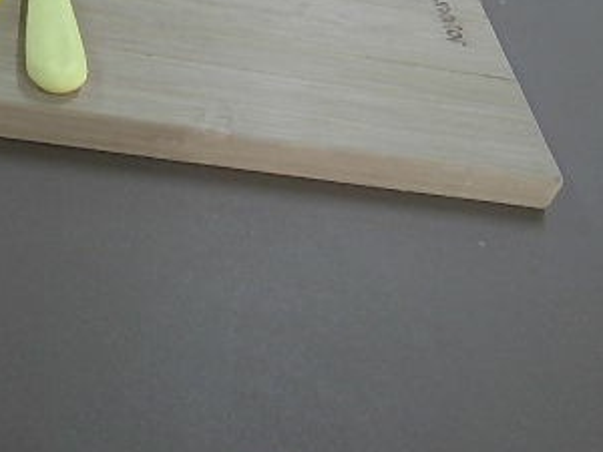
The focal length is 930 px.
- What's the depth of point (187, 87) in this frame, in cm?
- 35.2 centimeters
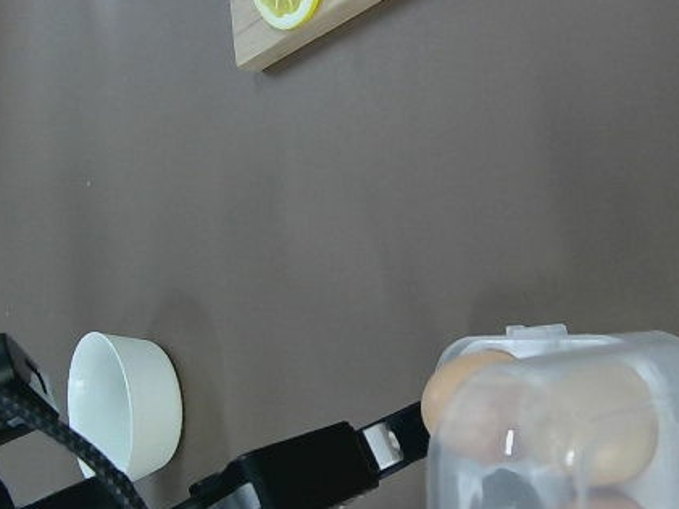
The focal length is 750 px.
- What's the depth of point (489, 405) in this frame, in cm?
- 22.4 centimeters
